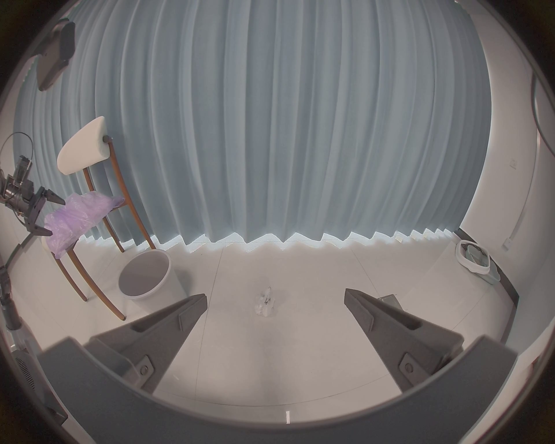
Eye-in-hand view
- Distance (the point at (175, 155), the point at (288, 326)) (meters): 0.904
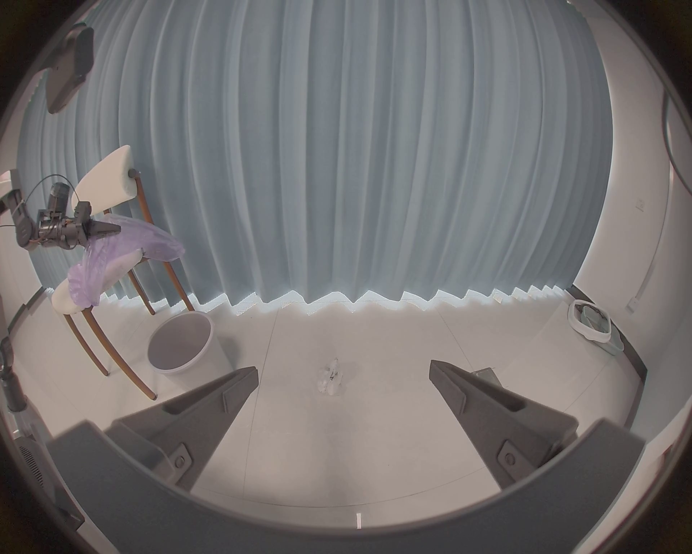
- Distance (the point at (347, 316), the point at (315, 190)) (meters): 0.548
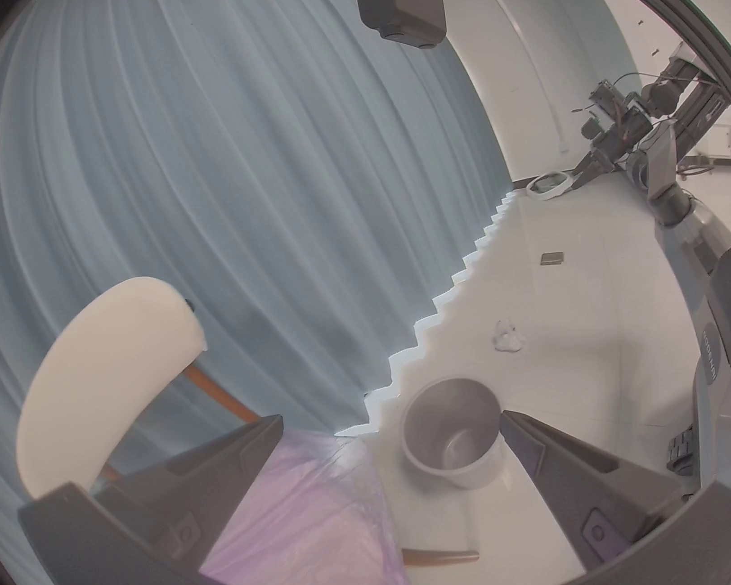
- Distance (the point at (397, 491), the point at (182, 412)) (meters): 0.622
